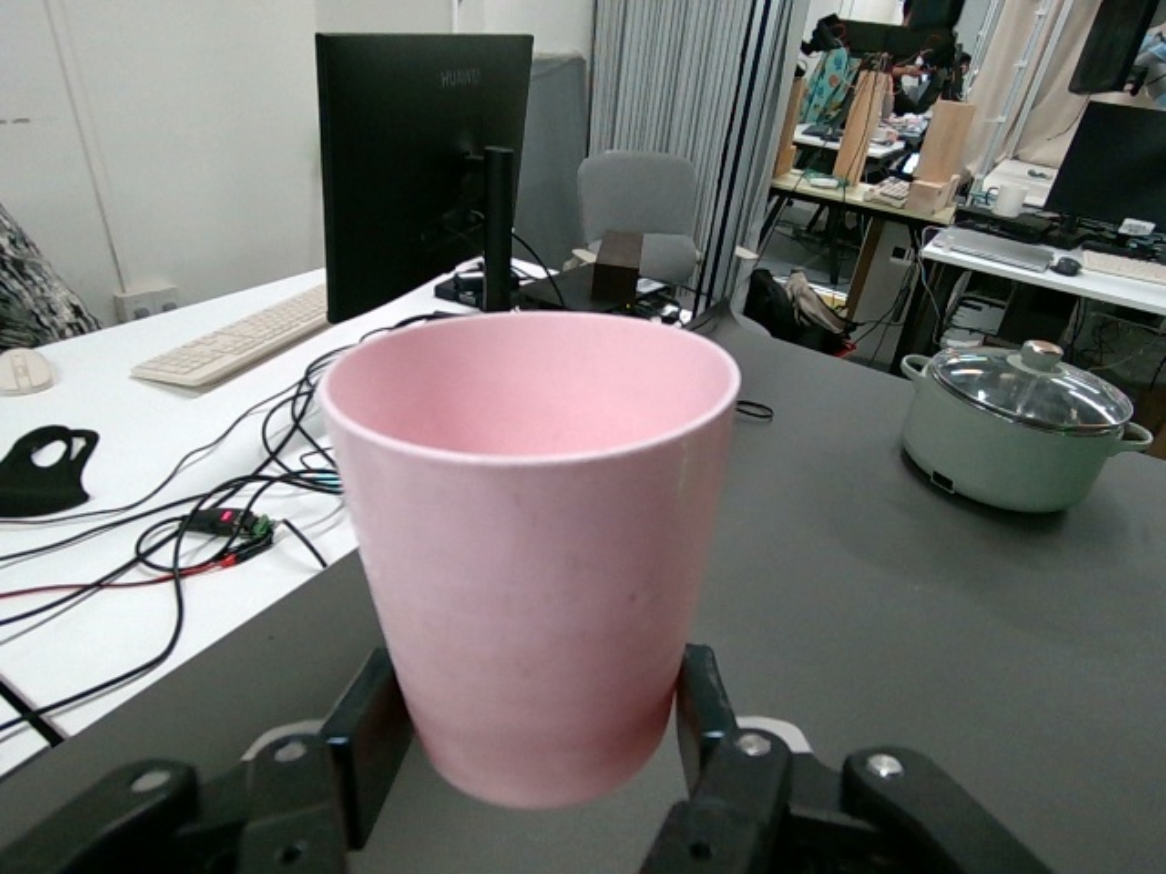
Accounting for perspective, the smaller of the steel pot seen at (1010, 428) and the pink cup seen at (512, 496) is the pink cup.
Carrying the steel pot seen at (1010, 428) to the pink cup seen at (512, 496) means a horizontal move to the left in the frame.
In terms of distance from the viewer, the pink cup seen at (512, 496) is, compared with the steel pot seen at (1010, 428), closer.
